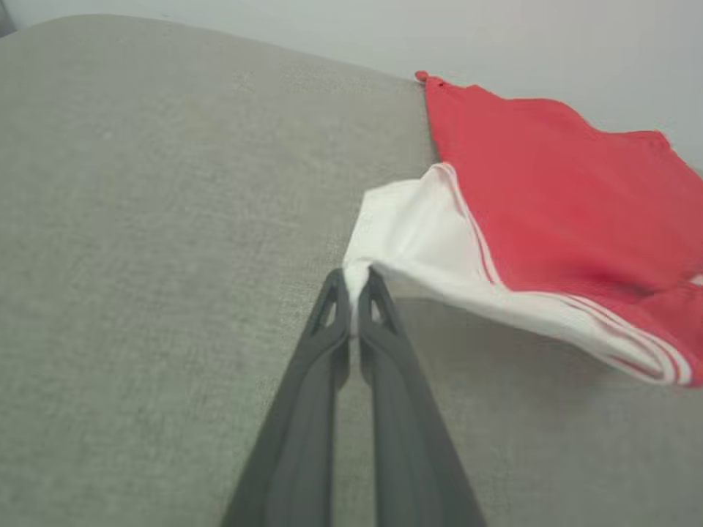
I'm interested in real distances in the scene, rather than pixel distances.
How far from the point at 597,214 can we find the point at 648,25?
0.466 metres

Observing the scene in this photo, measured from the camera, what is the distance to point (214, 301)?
0.175 metres

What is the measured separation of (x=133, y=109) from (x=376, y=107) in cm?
19.8

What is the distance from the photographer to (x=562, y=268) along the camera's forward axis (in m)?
0.221

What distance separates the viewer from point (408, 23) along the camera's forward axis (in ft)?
1.740

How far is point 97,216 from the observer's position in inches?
7.64

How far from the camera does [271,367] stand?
0.163 m

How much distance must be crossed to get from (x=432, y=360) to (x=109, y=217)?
185 millimetres

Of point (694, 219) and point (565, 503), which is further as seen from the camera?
point (694, 219)

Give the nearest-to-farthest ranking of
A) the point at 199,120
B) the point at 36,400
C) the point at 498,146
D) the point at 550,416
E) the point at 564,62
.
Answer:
the point at 36,400 → the point at 550,416 → the point at 199,120 → the point at 498,146 → the point at 564,62

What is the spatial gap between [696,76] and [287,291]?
2.488 feet

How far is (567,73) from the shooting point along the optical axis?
1.806 ft

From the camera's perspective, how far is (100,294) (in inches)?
6.64

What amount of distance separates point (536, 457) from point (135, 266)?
0.211 metres

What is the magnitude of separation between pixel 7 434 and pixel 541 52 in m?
0.707

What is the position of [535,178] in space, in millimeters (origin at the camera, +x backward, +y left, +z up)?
(-287, -152, 71)

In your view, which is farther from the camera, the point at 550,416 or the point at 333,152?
the point at 333,152

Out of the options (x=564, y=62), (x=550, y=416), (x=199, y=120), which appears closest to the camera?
(x=550, y=416)

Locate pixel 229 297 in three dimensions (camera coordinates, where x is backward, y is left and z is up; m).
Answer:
(-0.178, 0.059, -0.016)

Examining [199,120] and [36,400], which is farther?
[199,120]

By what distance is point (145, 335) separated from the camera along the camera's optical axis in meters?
0.161

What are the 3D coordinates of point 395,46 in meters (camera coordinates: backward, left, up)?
(-0.555, -0.069, 0.347)

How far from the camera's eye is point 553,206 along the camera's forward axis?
266 millimetres
